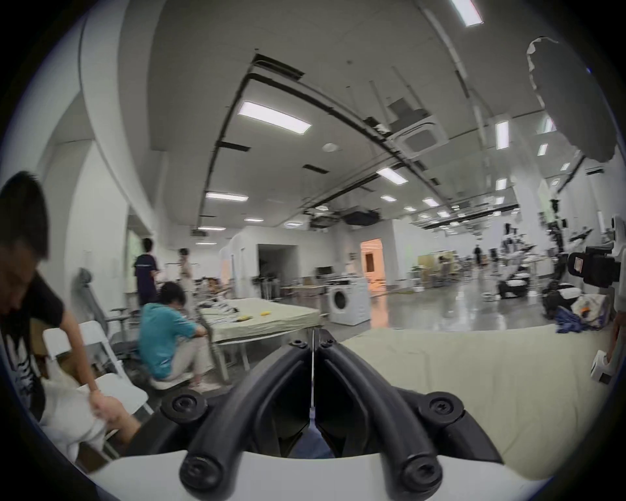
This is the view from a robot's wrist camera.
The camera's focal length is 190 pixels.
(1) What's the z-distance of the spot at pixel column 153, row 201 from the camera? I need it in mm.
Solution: Around 3704 millimeters.
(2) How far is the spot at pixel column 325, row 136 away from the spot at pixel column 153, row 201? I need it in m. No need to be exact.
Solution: ~5.29 meters
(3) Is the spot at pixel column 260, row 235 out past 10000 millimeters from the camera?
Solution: nope
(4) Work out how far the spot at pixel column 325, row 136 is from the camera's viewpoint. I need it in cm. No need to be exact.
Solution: Estimated at 483 centimeters.
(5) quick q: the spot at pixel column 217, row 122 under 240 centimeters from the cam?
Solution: nope
